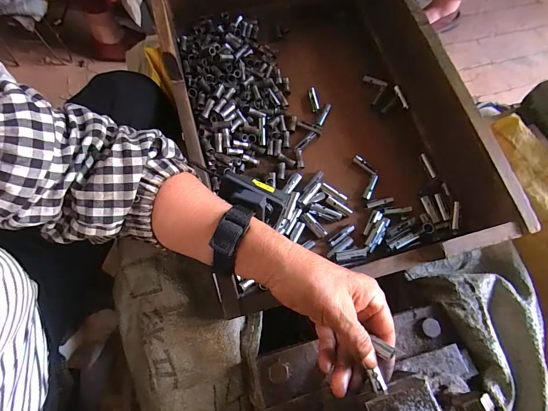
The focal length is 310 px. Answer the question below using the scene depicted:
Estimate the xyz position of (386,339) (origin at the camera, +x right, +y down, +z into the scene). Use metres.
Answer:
(0.099, 0.117, 0.274)

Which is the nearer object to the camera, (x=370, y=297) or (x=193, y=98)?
(x=370, y=297)

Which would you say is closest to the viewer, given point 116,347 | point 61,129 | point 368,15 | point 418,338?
point 61,129

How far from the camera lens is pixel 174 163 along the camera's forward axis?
12.09 inches

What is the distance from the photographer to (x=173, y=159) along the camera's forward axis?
0.308 m

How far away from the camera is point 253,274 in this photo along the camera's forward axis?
11.18 inches

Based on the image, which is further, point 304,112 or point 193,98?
point 304,112

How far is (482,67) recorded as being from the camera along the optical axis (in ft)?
3.478

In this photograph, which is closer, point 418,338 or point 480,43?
point 418,338

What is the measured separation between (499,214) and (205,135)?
35.4 centimetres

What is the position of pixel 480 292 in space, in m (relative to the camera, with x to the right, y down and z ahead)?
(0.222, 0.093, 0.335)

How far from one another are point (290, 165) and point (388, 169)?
144mm

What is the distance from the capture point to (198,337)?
1.140ft

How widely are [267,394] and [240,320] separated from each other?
9.7cm

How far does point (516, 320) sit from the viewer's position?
0.320 metres

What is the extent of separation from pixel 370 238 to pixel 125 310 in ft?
1.021

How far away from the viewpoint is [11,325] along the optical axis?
25.9 centimetres

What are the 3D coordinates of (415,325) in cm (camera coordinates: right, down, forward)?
(15.3, 12.9, 33.7)

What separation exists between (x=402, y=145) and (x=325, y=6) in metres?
0.281

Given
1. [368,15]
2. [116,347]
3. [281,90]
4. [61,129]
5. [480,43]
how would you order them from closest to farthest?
[61,129] → [281,90] → [368,15] → [116,347] → [480,43]

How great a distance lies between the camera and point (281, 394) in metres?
0.308

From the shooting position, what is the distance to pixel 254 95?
436 mm

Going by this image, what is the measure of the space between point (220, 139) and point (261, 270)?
0.196m
